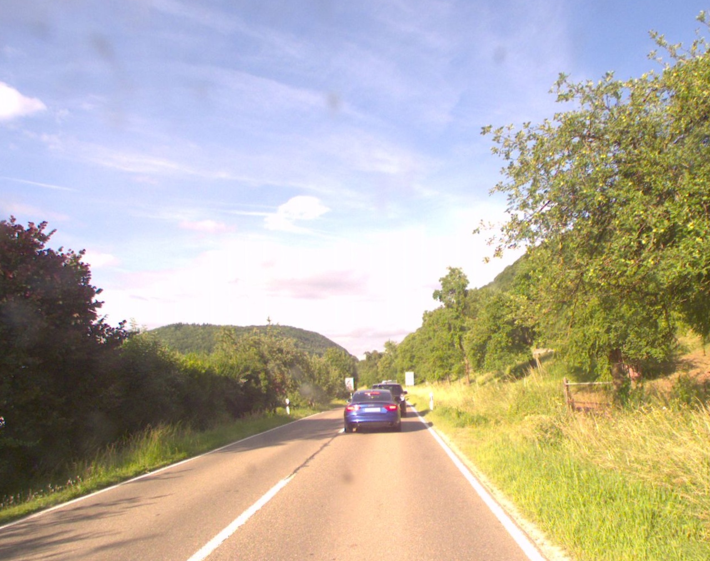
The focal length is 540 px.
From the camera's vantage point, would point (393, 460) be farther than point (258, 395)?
No

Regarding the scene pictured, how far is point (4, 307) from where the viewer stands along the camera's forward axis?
1275 centimetres

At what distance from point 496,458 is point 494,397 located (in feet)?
47.0

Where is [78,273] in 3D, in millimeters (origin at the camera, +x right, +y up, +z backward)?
(-7288, 99, -15226)

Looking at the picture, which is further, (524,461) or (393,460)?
(393,460)

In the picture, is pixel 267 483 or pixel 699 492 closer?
pixel 699 492

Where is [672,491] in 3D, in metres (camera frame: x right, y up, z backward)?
(3.56, -2.29, -5.47)

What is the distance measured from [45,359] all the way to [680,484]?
13196 mm

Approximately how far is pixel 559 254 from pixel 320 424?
1576 centimetres

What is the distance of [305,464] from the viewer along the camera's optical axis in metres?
10.3

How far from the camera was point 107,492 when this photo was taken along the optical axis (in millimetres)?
8237

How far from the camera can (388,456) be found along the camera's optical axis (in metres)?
10.9

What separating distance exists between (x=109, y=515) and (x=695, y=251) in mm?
7746

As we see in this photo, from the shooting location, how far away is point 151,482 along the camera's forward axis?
29.8 feet

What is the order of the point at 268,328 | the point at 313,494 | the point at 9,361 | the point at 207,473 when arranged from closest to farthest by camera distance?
the point at 313,494 < the point at 207,473 < the point at 9,361 < the point at 268,328

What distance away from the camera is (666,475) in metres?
5.92

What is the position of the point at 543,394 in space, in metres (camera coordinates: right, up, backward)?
(6.26, -3.65, -16.93)

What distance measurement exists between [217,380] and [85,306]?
14629 millimetres

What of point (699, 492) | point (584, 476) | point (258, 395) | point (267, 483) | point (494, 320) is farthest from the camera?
point (494, 320)

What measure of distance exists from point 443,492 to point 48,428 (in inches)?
427

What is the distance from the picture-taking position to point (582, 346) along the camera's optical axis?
2058cm

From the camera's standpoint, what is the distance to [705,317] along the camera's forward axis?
28.5ft

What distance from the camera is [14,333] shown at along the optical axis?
41.8 feet
